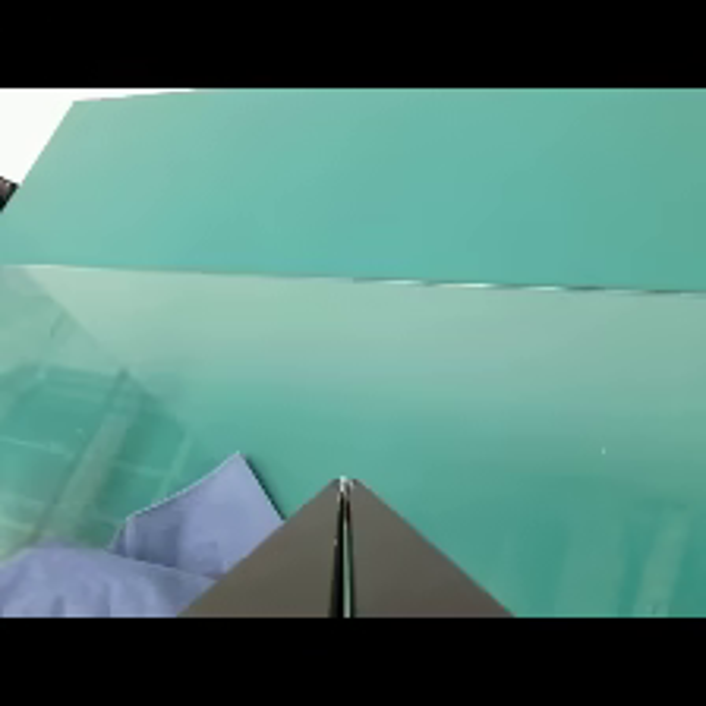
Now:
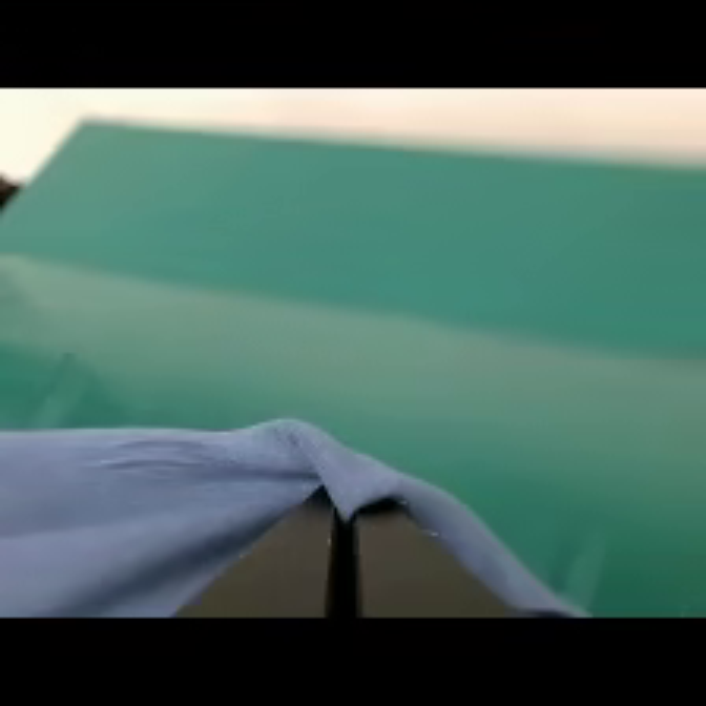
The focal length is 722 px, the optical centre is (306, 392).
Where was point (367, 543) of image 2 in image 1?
on the gripper
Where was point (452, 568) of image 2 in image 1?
on the gripper
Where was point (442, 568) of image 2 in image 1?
on the gripper
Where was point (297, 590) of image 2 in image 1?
on the gripper
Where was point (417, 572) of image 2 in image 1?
on the gripper
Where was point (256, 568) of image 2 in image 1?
on the gripper
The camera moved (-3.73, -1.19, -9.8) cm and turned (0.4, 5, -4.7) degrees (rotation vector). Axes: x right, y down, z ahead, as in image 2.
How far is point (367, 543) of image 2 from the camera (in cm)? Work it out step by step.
Match in image 1: it moves with the camera, so can't triangulate
Depth by eye ≈ 13.5 cm
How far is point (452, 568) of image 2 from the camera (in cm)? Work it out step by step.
Match in image 1: it moves with the camera, so can't triangulate
Depth by eye ≈ 11.9 cm
